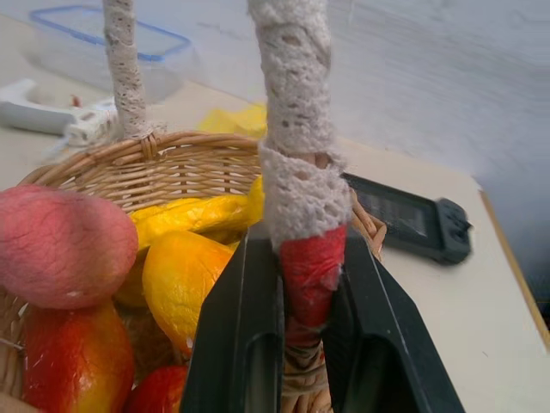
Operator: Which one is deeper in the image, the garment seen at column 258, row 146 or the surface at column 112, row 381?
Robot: Not found
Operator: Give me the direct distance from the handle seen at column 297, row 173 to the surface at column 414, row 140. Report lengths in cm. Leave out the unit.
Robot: 57.6
